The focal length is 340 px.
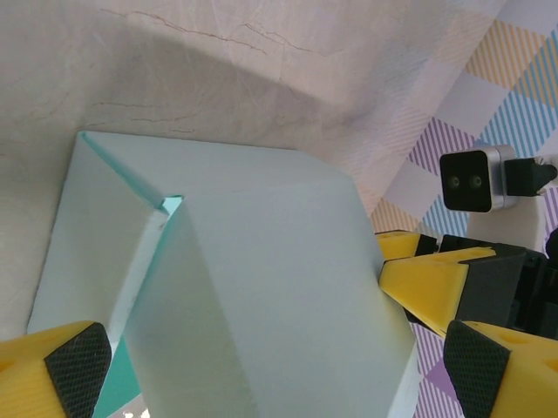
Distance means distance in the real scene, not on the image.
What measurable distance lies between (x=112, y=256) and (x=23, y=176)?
0.034 m

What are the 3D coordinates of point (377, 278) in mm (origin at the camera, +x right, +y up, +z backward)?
(55, -36, -182)

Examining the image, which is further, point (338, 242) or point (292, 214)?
point (338, 242)

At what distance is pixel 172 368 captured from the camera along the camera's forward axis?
9.6 cm

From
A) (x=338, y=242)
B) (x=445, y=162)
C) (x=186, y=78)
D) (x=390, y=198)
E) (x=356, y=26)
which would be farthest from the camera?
(x=390, y=198)

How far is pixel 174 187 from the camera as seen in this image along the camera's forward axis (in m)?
0.093

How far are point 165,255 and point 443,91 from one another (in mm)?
536

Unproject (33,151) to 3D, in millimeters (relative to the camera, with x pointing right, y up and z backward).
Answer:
(-66, 16, -94)

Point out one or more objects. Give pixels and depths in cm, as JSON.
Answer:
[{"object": "box", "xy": [261, 260], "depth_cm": 10.7}]

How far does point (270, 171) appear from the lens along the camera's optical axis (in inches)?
5.82

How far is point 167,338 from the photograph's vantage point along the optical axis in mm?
96

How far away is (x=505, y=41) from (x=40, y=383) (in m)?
0.721

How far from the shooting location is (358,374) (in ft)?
0.424

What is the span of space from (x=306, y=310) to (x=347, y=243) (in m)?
0.057

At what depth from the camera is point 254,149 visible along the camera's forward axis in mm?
175

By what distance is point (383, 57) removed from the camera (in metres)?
0.252

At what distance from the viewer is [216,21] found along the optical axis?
0.384ft

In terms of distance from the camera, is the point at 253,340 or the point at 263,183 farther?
the point at 263,183
